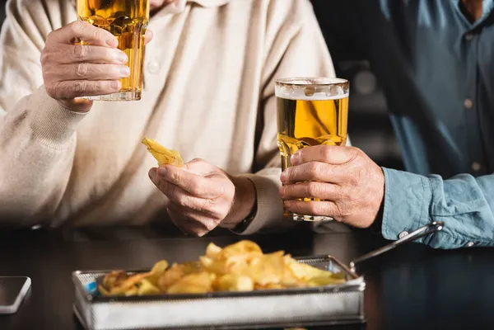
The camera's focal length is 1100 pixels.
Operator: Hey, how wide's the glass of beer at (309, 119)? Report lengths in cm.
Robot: 7.0
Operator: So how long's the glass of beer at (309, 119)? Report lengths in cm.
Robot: 14.8
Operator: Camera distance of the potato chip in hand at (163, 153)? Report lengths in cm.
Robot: 113.4
